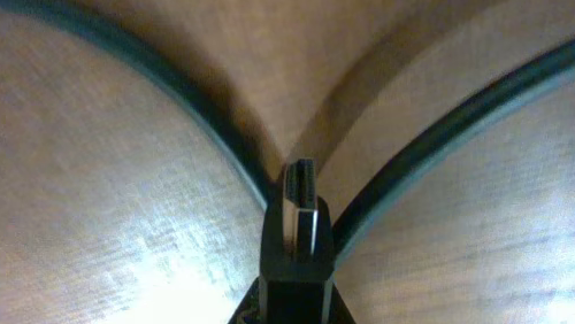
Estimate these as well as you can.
Input: I want to know how far point (361, 166) is from the camera. Measure in inches. Answer in a sentence.
Output: Relative to the camera, point (361, 166) sits at a depth of 3 inches.
Input: Tell me the distance from the viewpoint to point (108, 191). Measure in inches. Tell me briefly.
Output: Judging by eye, point (108, 191) is 4 inches from the camera.
Input: Point (526, 309) is how far from the camera in inches? Tell me briefly.
Output: Looking through the camera, point (526, 309) is about 4 inches away.
